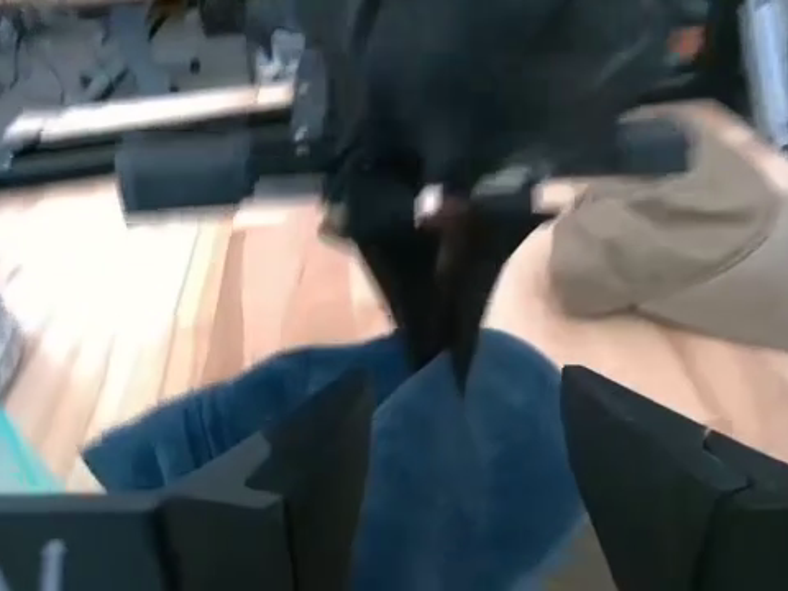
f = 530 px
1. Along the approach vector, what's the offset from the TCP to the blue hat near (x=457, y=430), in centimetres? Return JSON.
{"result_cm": 5.5}
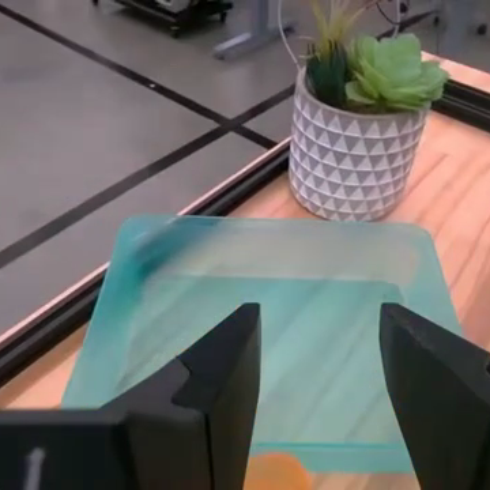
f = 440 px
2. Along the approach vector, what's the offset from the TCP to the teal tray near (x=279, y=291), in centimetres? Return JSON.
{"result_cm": 26.4}
